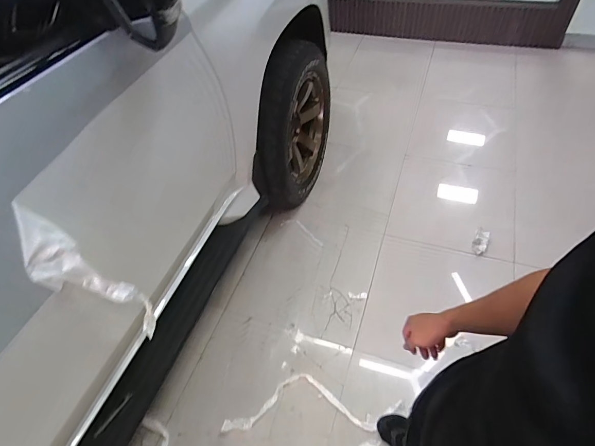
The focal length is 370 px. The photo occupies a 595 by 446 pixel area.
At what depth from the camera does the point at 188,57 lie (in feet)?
3.492

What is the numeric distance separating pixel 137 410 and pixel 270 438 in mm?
534

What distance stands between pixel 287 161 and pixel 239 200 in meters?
0.363

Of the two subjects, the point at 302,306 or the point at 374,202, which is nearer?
the point at 302,306

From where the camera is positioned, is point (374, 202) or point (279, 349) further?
point (374, 202)

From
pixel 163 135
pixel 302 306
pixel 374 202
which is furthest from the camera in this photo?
pixel 374 202

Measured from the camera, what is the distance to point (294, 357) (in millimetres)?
1523

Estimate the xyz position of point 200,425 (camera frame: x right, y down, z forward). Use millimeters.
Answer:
(-361, 756, 1405)

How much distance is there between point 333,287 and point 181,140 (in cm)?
92.8

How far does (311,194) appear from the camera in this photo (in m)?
2.016

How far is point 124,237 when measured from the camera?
4.234 ft

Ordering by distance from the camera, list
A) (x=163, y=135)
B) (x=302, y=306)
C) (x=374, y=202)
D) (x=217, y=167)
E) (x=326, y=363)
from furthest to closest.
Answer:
1. (x=374, y=202)
2. (x=302, y=306)
3. (x=326, y=363)
4. (x=217, y=167)
5. (x=163, y=135)

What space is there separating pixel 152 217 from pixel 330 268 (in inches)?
33.06

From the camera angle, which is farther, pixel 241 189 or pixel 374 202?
pixel 374 202

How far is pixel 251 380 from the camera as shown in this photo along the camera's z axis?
1.502 meters

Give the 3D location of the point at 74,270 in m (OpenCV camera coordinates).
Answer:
(-0.446, 0.096, 0.756)

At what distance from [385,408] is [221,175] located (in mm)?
1061

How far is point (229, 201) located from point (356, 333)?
0.756 meters

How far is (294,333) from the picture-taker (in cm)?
157.9

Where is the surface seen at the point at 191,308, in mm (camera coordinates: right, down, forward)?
(-461, 376, 1636)

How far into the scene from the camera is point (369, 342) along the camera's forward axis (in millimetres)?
1518

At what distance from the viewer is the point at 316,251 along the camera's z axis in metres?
1.831

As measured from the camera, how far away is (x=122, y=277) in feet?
4.320
